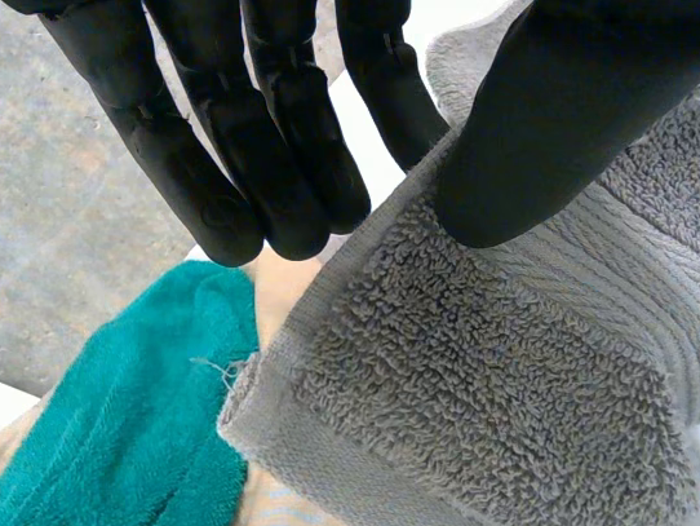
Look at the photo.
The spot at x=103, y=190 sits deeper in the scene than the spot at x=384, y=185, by 16.9 centimeters.
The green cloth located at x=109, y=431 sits 29.1 centimeters from the camera.
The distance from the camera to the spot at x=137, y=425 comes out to 30.3 centimeters.
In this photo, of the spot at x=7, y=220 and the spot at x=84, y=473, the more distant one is the spot at x=7, y=220.
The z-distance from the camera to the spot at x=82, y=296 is 57.4 centimeters.
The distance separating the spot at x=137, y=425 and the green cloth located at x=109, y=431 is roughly 1.7 centimeters.
